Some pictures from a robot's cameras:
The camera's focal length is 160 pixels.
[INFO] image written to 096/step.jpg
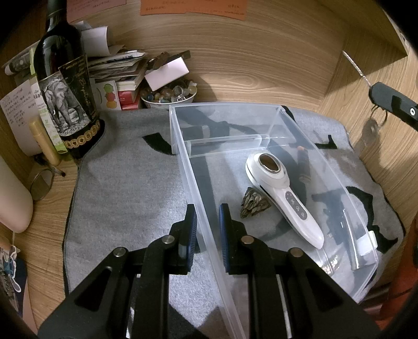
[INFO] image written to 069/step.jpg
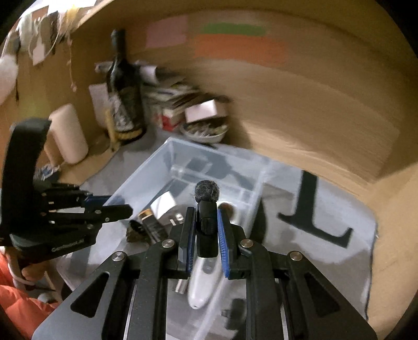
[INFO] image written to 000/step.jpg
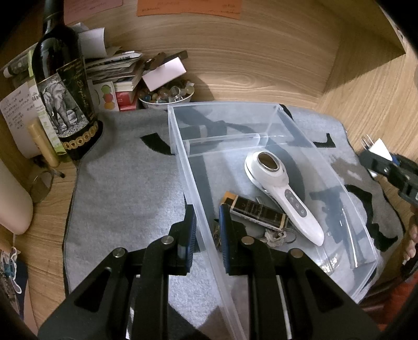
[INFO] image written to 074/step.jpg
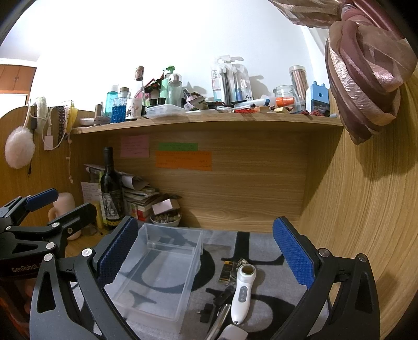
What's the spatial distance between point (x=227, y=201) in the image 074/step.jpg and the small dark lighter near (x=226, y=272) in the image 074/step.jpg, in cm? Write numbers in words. Twenty-six centimetres.
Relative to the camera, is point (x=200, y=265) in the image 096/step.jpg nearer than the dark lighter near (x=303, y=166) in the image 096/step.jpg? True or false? True.
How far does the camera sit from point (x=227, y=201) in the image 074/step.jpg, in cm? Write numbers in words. Fifty-three centimetres.
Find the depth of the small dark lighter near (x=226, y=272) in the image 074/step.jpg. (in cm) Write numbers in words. Thirty-two centimetres.
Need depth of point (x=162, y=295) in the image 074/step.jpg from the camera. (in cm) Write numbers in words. Twenty-five centimetres.
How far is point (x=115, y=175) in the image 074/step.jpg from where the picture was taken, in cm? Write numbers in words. Forty-four centimetres.
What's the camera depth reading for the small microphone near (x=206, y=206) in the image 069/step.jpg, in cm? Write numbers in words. Twelve centimetres.
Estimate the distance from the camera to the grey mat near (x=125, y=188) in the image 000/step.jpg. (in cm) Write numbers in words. Eighteen centimetres.
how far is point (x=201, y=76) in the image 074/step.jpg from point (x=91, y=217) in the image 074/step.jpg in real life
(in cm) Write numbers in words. Fifty-five centimetres.
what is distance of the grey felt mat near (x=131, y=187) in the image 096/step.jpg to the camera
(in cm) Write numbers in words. Eighteen centimetres.
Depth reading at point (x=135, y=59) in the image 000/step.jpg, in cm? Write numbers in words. Eighteen centimetres.
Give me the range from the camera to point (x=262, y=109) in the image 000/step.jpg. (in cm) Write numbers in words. Twenty-one centimetres.
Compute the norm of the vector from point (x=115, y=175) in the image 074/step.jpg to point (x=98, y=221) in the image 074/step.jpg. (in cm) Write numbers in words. Twenty-one centimetres.
